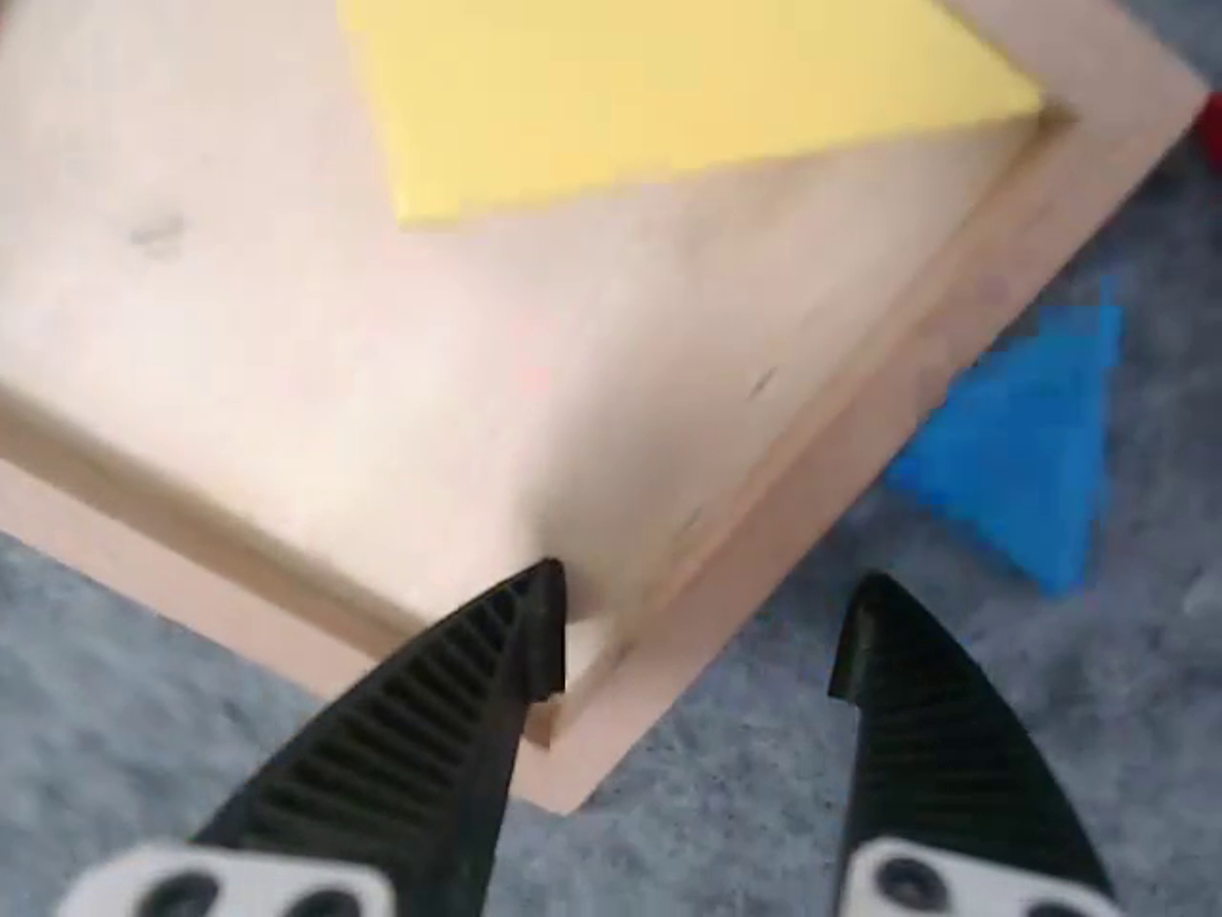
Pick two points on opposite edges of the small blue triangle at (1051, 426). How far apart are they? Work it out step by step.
Actual span ≈ 3.1 cm
Opposite edges: (977, 535), (1122, 322)
Span in pixels = sqrt((1122 - 977)^2 + (535 - 322)^2) = 258 px
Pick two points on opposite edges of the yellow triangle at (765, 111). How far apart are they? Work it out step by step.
Actual span ≈ 7.3 cm
Opposite edges: (371, 111), (1033, 111)
Span in pixels = 1033 - 371 = 662 px
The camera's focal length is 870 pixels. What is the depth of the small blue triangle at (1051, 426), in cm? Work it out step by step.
Depth = focal length * actual span / span in pixels = 870 * 3.1 / 258 = 10.5 cm
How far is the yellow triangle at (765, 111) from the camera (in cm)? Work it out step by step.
Depth = focal length * actual span / span in pixels = 870 * 7.3 / 662 = 9.6 cm
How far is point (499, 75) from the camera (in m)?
0.095
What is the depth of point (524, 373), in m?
0.111
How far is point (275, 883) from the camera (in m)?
0.070
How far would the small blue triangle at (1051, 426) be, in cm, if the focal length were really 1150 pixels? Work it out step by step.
Depth = focal length * actual span / span in pixels = 1150 * 3.1 / 258 = 13.8 cm
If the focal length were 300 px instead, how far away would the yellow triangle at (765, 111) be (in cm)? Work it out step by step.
Depth = focal length * actual span / span in pixels = 300 * 7.3 / 662 = 3.3 cm
